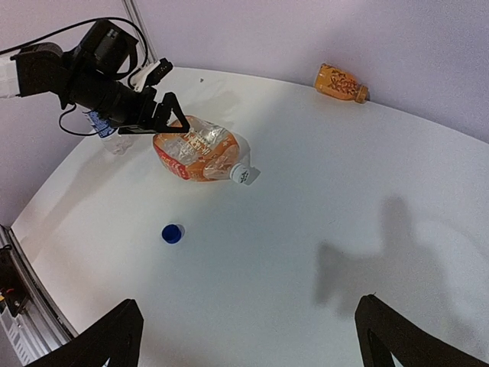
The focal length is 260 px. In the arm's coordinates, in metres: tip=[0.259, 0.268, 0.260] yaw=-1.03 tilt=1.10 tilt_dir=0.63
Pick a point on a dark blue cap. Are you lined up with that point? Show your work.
Dark blue cap: pixel (172, 233)
Where the gripper would land if lowered vertically: (282, 342)
Gap right in the image ~ -0.166 m
Gap up in the image ~ 0.171 m
Image right, in the arm's axes = (cos(yaw), sin(yaw)) = (cos(-1.03), sin(-1.03)) = (0.515, -0.857)
Image up, in the arm's axes = (-sin(yaw), cos(yaw)) = (0.857, 0.515)
Move = gap right * image right + gap up * image up = -0.166 * (0.515, -0.857) + 0.171 * (0.857, 0.515) = (0.061, 0.230) m
New position = tip + move = (0.259, 0.268) + (0.061, 0.230) = (0.320, 0.498) m
Distance to move = sqrt(0.061**2 + 0.230**2) = 0.238 m
Lined up (within 0.02 m)? 0.238 >= 0.02, so no
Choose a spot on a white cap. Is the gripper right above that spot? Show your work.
White cap: pixel (241, 173)
Where the gripper would land if lowered vertically: (282, 342)
Gap right in the image ~ -0.043 m
Gap up in the image ~ 0.247 m
Image right, in the arm's axes = (cos(yaw), sin(yaw)) = (cos(-1.03), sin(-1.03)) = (0.515, -0.857)
Image up, in the arm's axes = (-sin(yaw), cos(yaw)) = (0.857, 0.515)
Move = gap right * image right + gap up * image up = -0.043 * (0.515, -0.857) + 0.247 * (0.857, 0.515) = (0.190, 0.164) m
New position = tip + move = (0.259, 0.268) + (0.190, 0.164) = (0.449, 0.432) m
Distance to move = sqrt(0.190**2 + 0.164**2) = 0.251 m
Lined up (within 0.02 m)? 0.251 >= 0.02, so no
